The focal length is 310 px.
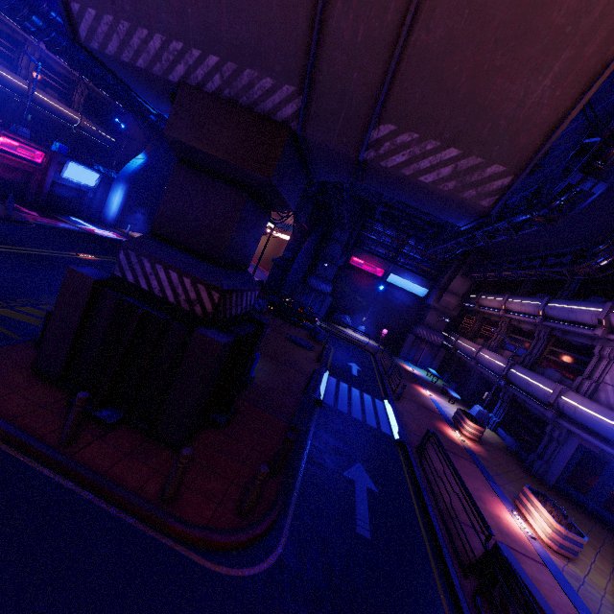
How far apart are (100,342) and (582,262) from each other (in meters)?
19.8

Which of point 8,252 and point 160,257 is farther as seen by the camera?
point 8,252

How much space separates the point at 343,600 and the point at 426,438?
302 inches

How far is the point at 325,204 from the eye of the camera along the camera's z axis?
32.2 meters

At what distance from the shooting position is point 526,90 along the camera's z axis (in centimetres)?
471

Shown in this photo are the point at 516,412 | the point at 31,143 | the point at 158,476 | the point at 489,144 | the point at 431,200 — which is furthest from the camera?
the point at 31,143

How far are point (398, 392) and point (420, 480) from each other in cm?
754

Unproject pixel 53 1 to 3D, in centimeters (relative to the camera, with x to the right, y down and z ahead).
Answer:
(-1373, -1653, 1661)

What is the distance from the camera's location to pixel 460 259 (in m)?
29.7

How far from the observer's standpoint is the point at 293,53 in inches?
219

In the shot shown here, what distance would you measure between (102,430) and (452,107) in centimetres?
916

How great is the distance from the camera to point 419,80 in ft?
16.8

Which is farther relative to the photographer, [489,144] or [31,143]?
[31,143]

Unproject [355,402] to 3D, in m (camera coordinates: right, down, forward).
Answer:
(2.37, 4.68, 15.05)

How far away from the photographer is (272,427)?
9.43 metres

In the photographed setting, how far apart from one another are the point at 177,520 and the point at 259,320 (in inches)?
222

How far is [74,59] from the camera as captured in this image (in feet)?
62.7

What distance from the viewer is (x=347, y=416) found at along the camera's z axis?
13.1 metres

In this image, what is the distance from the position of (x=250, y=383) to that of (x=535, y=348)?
61.9 ft

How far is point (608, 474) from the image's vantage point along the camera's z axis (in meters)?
13.8

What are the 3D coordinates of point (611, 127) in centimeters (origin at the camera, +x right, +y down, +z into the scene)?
(868, -513, 875)

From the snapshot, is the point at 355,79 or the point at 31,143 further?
the point at 31,143

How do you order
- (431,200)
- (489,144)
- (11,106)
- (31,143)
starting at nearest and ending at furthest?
(489,144) → (431,200) → (31,143) → (11,106)
